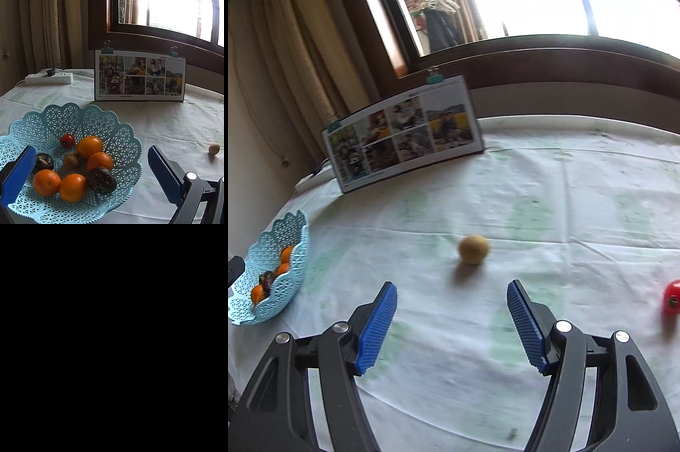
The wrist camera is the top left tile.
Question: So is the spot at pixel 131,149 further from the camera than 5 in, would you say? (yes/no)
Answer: yes

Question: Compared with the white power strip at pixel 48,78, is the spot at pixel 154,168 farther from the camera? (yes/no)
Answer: no

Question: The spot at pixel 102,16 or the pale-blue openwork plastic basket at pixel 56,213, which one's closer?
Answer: the pale-blue openwork plastic basket at pixel 56,213

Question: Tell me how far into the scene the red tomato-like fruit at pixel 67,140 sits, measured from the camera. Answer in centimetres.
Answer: 22.3 cm

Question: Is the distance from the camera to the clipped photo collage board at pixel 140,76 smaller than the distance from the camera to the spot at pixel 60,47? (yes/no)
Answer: yes

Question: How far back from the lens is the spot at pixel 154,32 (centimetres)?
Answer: 74.5 cm

